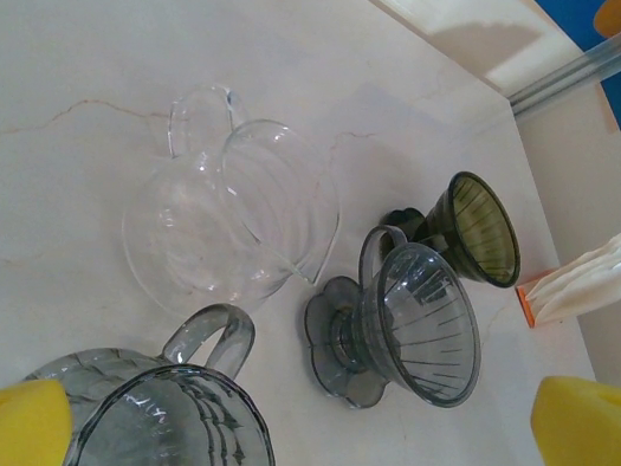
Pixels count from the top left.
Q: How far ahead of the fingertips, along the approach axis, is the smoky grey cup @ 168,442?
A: approximately 9.5 cm
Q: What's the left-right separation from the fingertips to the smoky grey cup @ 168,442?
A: left: 6.5 cm
